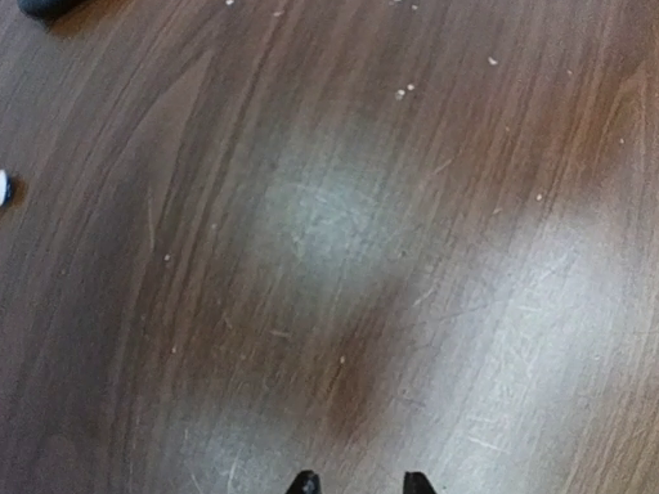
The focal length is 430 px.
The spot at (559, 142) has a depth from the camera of 15.8 centimeters.
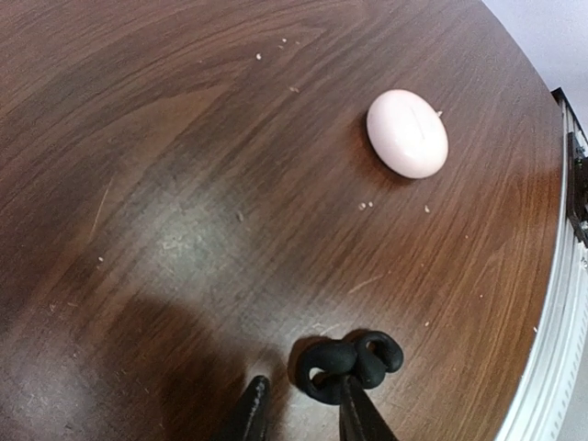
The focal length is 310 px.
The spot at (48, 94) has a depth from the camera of 9.2 centimeters.
